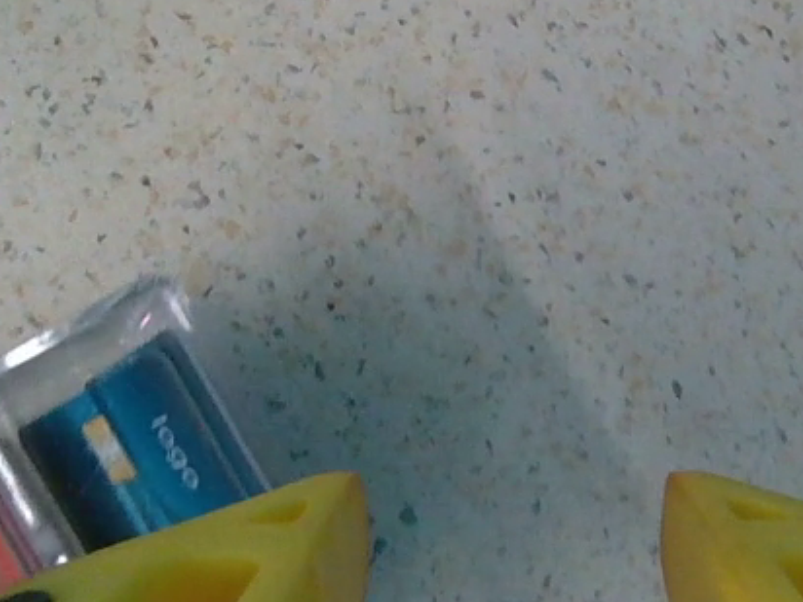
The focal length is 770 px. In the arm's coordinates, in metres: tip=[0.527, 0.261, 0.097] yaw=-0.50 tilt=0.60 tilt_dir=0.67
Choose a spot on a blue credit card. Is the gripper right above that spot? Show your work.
Blue credit card: pixel (139, 454)
Spot straight below the gripper: (421, 414)
Error right in the picture ≈ -0.050 m
Error up in the picture ≈ 0.001 m
Picture right, in the arm's axes = (cos(yaw), sin(yaw)) = (cos(-0.50), sin(-0.50)) = (0.878, -0.479)
Picture up, in the arm's axes = (-sin(yaw), cos(yaw)) = (0.479, 0.878)
Move = error right × picture right + error up × picture up = -0.050 × (0.878, -0.479) + 0.001 × (0.479, 0.878) = (-0.043, 0.025) m
Target = tip + move = (0.527, 0.261) + (-0.043, 0.025) = (0.484, 0.286) m
Length of the move = √((-0.043)² + 0.025²) = 0.050 m
Lined up (within 0.02 m)? 0.050 ≥ 0.02, so no
